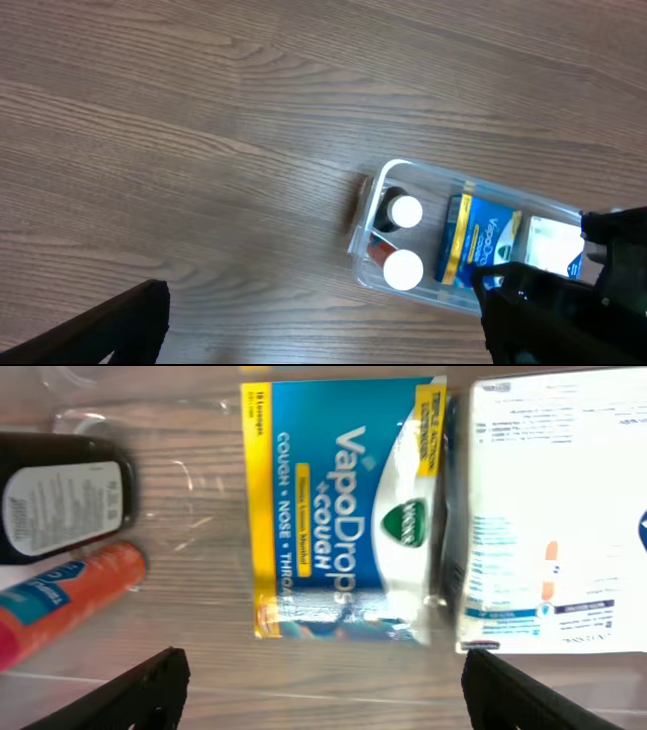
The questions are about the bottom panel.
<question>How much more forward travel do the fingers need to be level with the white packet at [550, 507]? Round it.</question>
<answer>Approx. 4 centimeters.</answer>
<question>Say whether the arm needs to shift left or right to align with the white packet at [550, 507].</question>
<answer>From what I can see, right.</answer>
